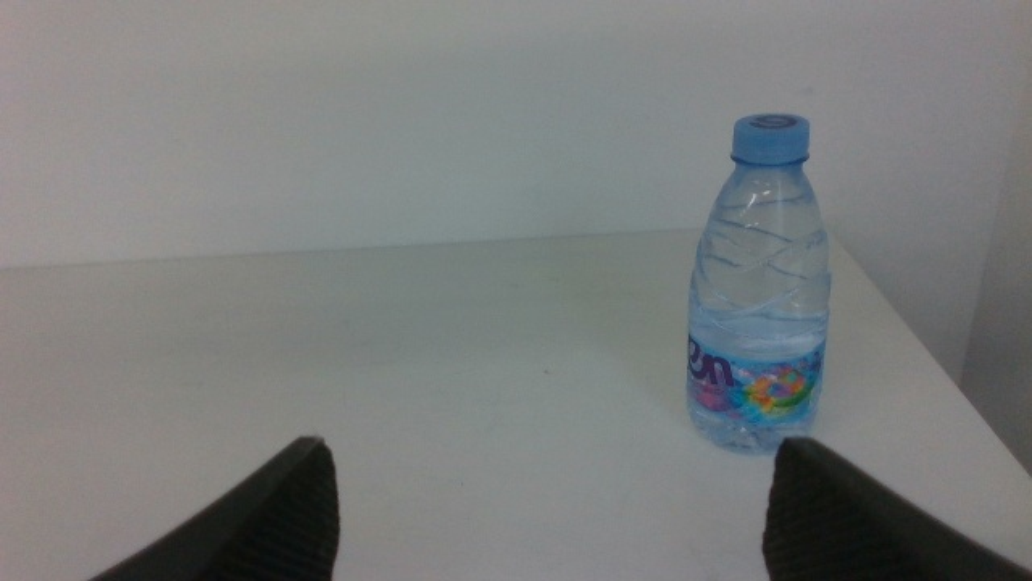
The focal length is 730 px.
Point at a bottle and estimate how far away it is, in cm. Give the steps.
Pixel: (761, 276)
Endpoints: (754, 451), (764, 115)
Apparent span = √((764 - 754)² + (451 - 115)²) = 336 px
Actual span ≈ 16.7 cm
Distance = focal length × actual span / apparent span = 730 × 16.7 / 336 = 36.3 cm
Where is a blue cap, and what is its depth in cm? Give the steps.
Pixel: (771, 134)
Endpoints: (734, 138), (808, 138)
Apparent span = 808 - 734 = 74 px
Actual span ≈ 3.1 cm
Distance = focal length × actual span / apparent span = 730 × 3.1 / 74 = 30.6 cm
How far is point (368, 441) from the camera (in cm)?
41.7
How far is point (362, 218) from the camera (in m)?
0.656
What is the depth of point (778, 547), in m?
0.113
